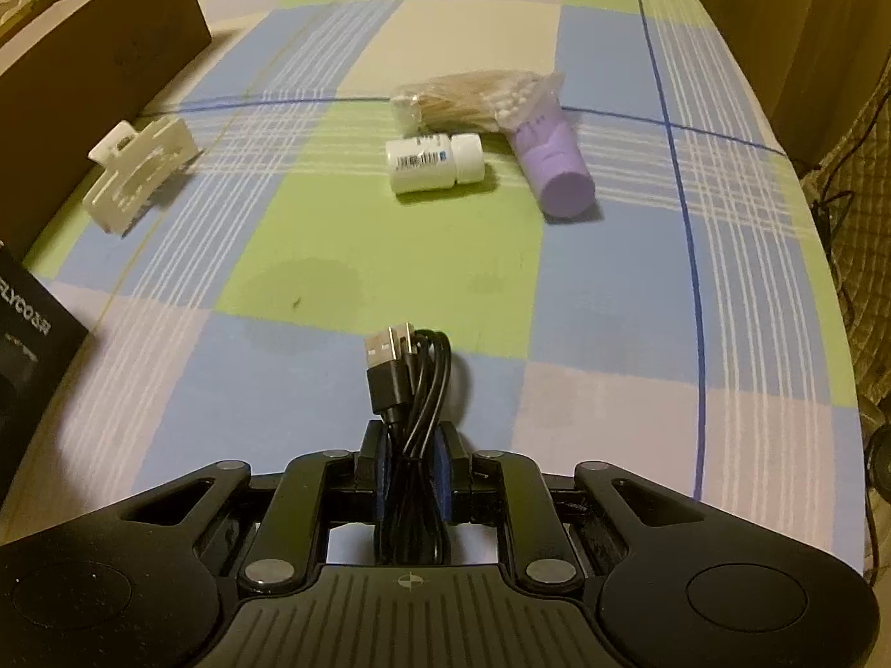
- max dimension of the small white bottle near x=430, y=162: 0.047m
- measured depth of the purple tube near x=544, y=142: 0.215m
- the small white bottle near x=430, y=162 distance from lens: 0.225m
